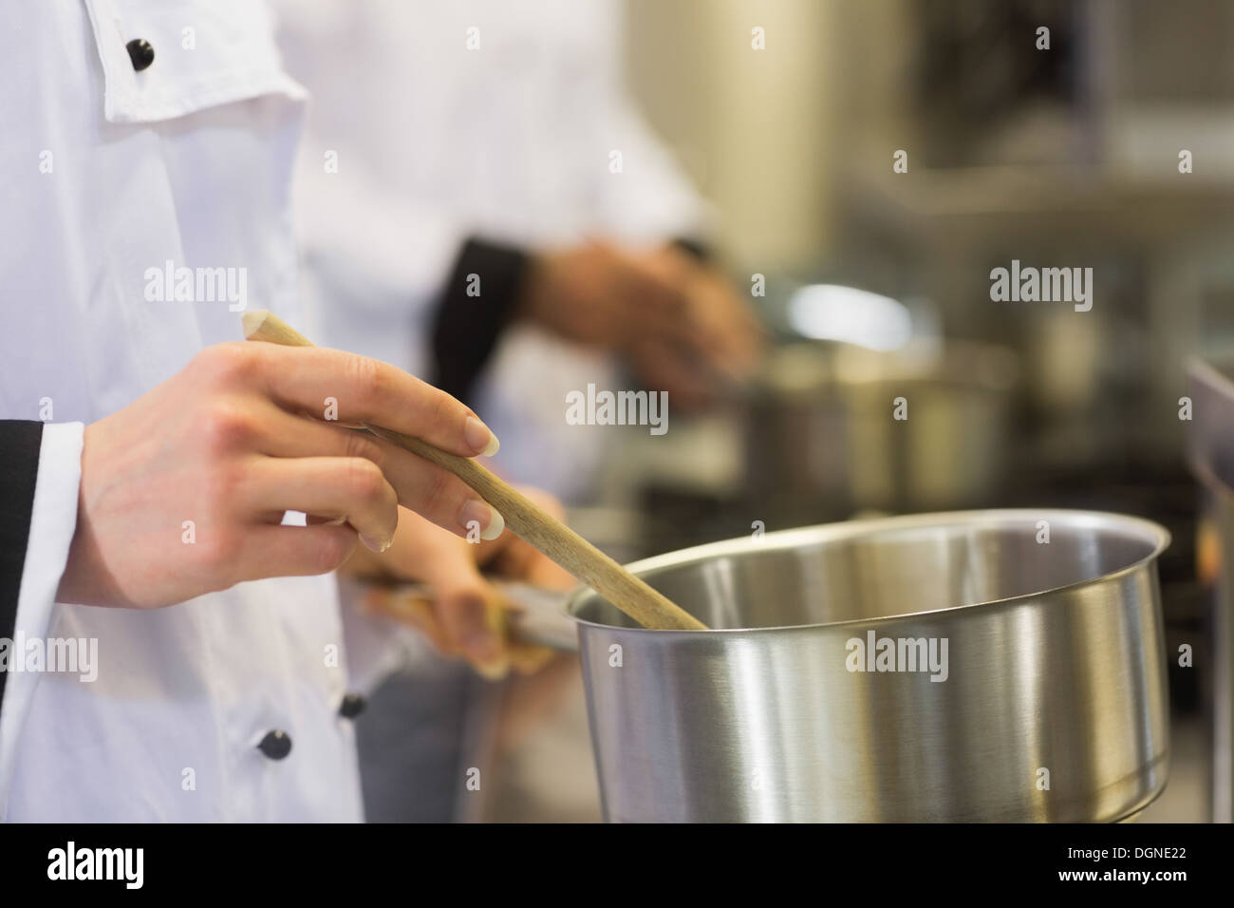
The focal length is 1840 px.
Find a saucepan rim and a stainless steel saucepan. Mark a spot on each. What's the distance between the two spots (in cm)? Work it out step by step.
Saucepan rim: at (880, 528), depth ~ 70.1 cm
Stainless steel saucepan: at (891, 673), depth ~ 55.0 cm
Gap across the image ~ 4.2 cm
Depth gap = 70.1 - 55.0 = 15.1 cm
Total distance = sqrt(gap across the image**2 + depth gap**2) = sqrt(4.2**2 + 15.1**2) = 15.7 cm
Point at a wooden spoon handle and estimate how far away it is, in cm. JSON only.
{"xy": [521, 514], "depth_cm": 59.8}
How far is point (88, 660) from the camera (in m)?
0.659
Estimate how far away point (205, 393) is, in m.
0.573
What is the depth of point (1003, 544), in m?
0.684
